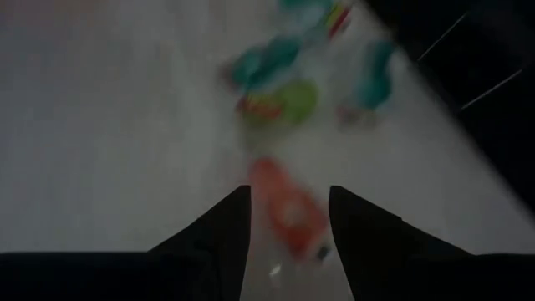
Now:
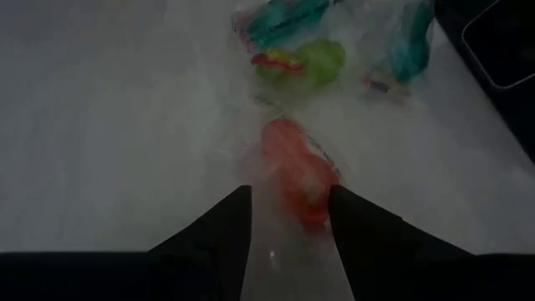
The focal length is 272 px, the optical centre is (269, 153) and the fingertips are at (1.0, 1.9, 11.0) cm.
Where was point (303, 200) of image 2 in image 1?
[290, 229]
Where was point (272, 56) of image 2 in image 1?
[253, 102]
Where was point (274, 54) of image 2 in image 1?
[255, 100]
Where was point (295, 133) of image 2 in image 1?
[278, 172]
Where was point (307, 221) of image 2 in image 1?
[293, 249]
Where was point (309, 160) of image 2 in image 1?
[292, 196]
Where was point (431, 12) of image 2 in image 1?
[390, 47]
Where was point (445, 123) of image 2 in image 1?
[412, 141]
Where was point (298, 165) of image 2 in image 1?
[283, 199]
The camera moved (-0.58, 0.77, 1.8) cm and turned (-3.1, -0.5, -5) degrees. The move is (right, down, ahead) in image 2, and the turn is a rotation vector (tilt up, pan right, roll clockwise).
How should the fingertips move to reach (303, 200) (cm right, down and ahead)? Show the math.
In image 1: (290, 229)
Lens distortion: small
Without the rotation = (290, 229) rotated by (3.1, 0.5, 5) degrees = (286, 215)
Disparity in x = 286 - 303 = -17 px
Pixels from centre = 286 - 269 = 17 px
Depth = (focal length * move right - pixels from centre * move ahead) / disparity = (272 * (-0.58) - 17 * 1.8) / (-17) = (-157.76 - 30.6) / (-17) = -188.36 / (-17) = 11.1 cm
Right of the camera = (x - centre x) * depth / focal length = (303 - 269) * 11.1 / 272 = 1.4 cm
Down from the camera = (y - centre y) * depth / focal length = (200 - 153) * 11.1 / 272 = 1.9 cm
From the fingertips = (right, down, depth) - fingertips = (1.4, 1.9, 11.1) - (1.0, 1.9, 11.0) = (0.4, 0.0, 0.1) cm
Between the fingers? yes
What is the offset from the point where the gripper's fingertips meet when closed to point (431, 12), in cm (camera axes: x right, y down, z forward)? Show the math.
In image 1: (390, 47)
Lens distortion: small
Without the rotation = (390, 47) rotated by (3.1, 0.5, 5) degrees = (405, 41)
Disparity in y = 41 - 12 = 29 px
Pixels from centre = 41 - 153 = -112 px
Depth = (focal length * move down - pixels from centre * move ahead) / disparity = (272 * 0.77 - (-112) * 1.8) / 29 = (209.44 - (-201.6)) / 29 = 411.04 / 29 = 14.2 cm
Right of the camera ~ 8.6 cm
Down from the camera ~ -7.5 cm
From the fingertips = (right, down, depth) - fingertips = (8.6, -7.5, 14.2) - (1.0, 1.9, 11.0) = (7.6, -9.4, 3.2) cm
Between the fingers? no
